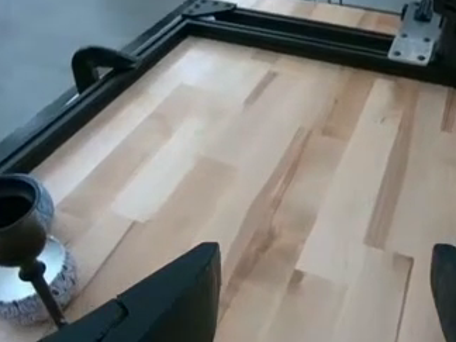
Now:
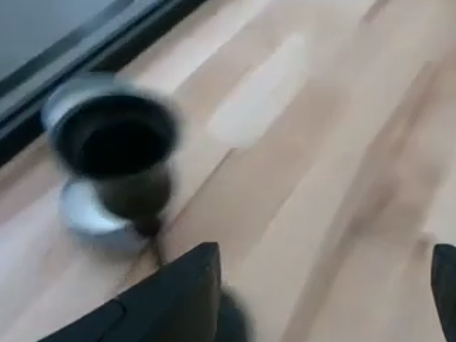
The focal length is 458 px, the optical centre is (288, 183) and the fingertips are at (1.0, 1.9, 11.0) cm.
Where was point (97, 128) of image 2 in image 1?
out of view
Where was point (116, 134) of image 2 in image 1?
out of view
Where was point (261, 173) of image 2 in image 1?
[158, 240]
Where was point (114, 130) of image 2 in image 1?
out of view
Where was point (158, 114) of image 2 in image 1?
[29, 186]
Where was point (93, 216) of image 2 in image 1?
[8, 290]
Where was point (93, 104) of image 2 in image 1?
out of view
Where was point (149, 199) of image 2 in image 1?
[24, 247]
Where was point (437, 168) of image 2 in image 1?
[309, 214]
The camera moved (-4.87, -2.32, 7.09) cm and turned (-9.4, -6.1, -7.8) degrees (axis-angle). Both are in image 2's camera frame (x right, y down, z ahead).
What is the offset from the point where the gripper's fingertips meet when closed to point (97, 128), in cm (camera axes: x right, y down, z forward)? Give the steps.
In image 1: out of view, so can't triangulate
Estimated depth ≈ 12.3 cm
Right of the camera = (x - centre x) * depth / focal length = (97 - 288) * 12.3 / 458 = -5.1 cm
Down from the camera = (y - centre y) * depth / focal length = (128 - 183) * 12.3 / 458 = -1.5 cm
Offset = (right, down, depth) - fingertips = (-5.1, -1.5, 12.3) - (1.0, 1.9, 11.0) = (-6.1, -3.4, 1.3) cm
Between the fingers? no
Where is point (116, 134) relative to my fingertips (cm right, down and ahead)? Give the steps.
In image 1: out of view, so can't triangulate
Estimated depth ≈ 12.4 cm
Right of the camera = (x - centre x) * depth / focal length = (116 - 288) * 12.4 / 458 = -4.7 cm
Down from the camera = (y - centre y) * depth / focal length = (134 - 183) * 12.4 / 458 = -1.3 cm
Offset = (right, down, depth) - fingertips = (-4.7, -1.3, 12.4) - (1.0, 1.9, 11.0) = (-5.7, -3.2, 1.4) cm
Between the fingers? no
